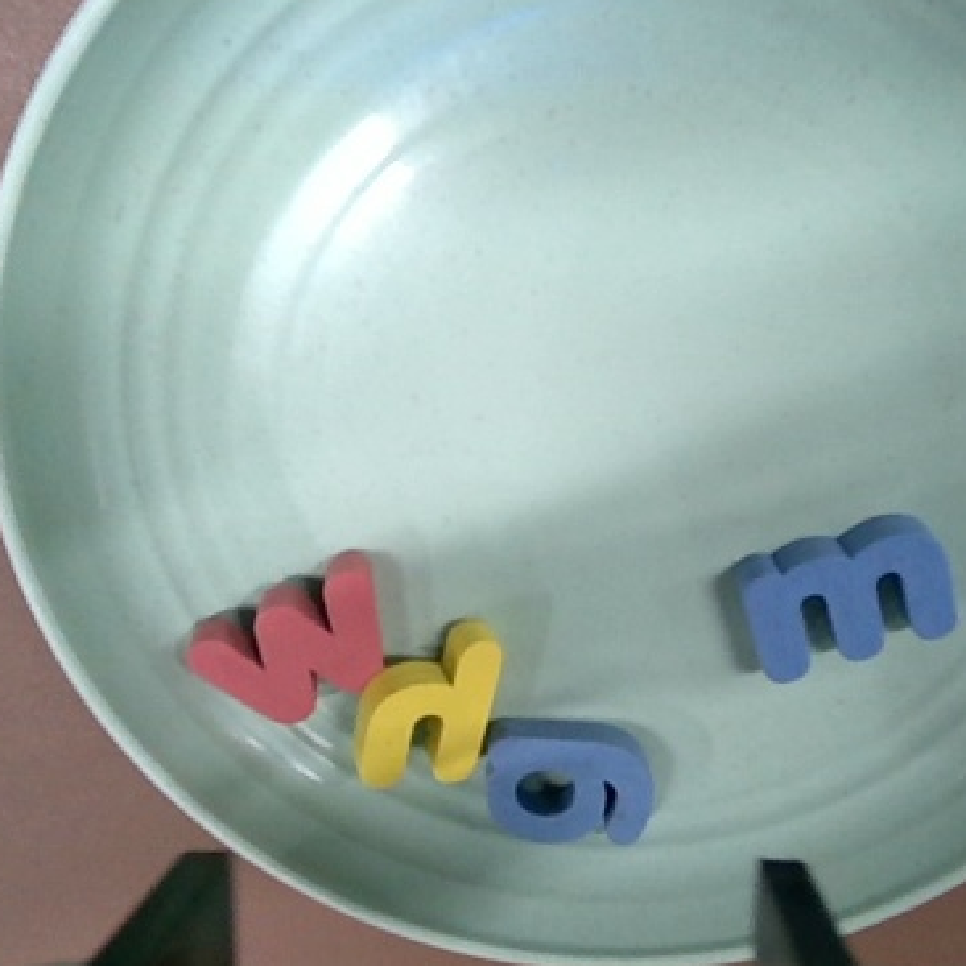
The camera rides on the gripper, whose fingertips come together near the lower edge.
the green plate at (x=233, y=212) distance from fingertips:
12.1 centimeters
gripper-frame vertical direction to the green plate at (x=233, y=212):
up
